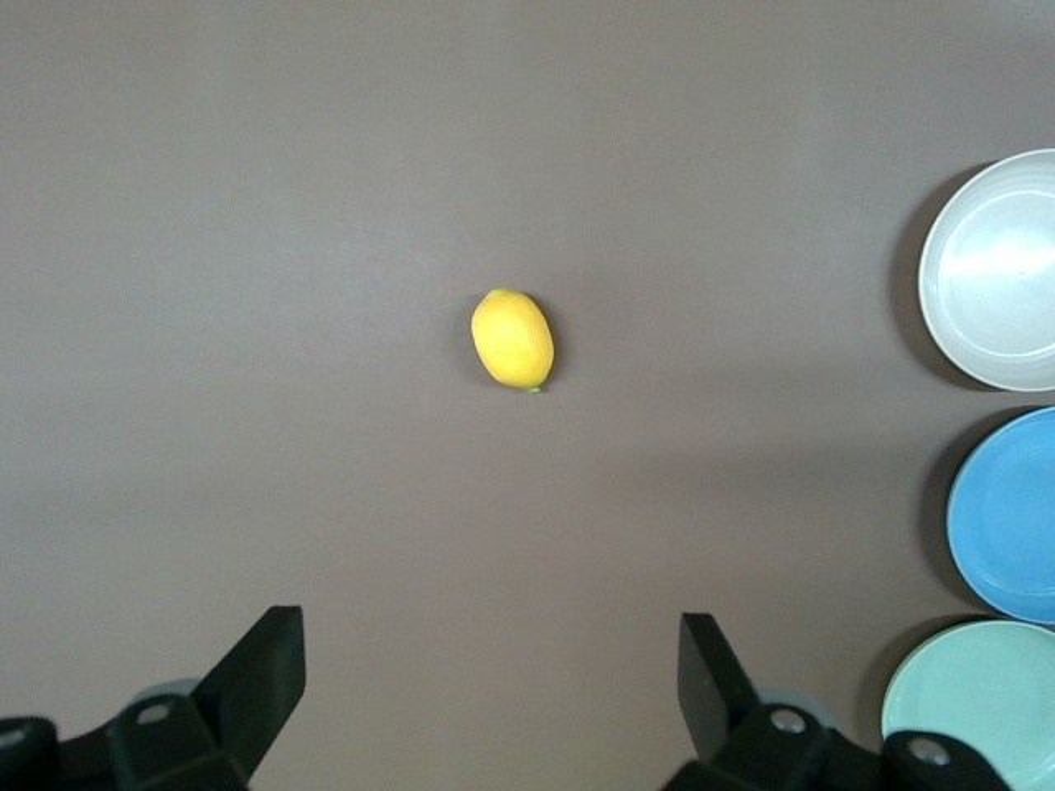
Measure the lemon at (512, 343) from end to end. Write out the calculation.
Real span ≈ 8.0 cm
Edges: (512, 290), (512, 386)
Span in the image = 386 - 290 = 96 px
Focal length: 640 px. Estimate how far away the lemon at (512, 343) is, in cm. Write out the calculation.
Depth = focal length * real span / span in the image = 640 * 8.0 / 96 = 53.3 cm
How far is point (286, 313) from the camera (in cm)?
58.0
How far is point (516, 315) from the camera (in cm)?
52.5
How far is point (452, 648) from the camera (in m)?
0.62
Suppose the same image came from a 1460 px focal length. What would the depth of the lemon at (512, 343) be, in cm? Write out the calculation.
Depth = focal length * real span / span in the image = 1460 * 8.0 / 96 = 121.7 cm
